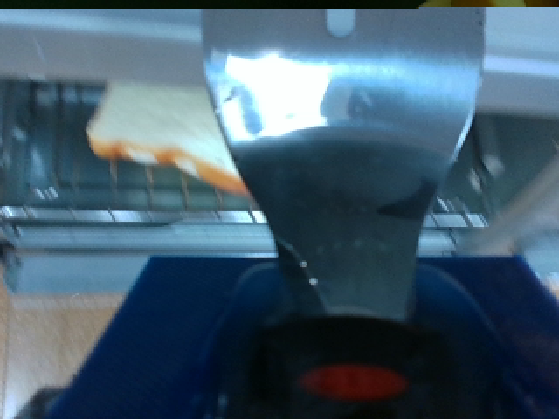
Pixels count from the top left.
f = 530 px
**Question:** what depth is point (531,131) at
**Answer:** 28.7 cm

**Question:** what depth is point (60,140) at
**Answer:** 30.5 cm

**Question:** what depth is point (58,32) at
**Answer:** 17.8 cm

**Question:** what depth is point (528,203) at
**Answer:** 30.2 cm

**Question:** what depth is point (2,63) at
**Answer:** 18.2 cm

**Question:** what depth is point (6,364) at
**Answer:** 35.6 cm

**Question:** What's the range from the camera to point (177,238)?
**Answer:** 32.3 cm

